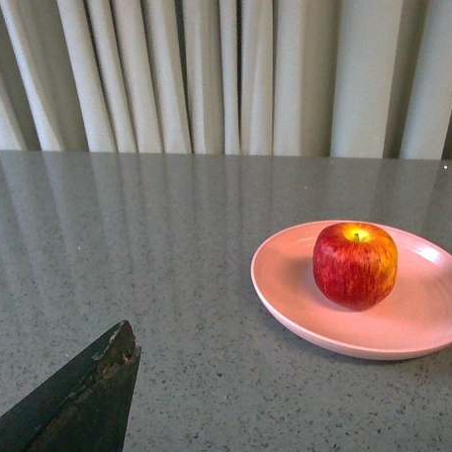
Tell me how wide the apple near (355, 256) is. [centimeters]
Somewhere near 6.7 cm.

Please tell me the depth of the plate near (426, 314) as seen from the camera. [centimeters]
Estimated at 33.4 cm.

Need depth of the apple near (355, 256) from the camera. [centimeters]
Roughly 30.2 cm.

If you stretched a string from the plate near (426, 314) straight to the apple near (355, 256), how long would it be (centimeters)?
Roughly 9.1 cm.

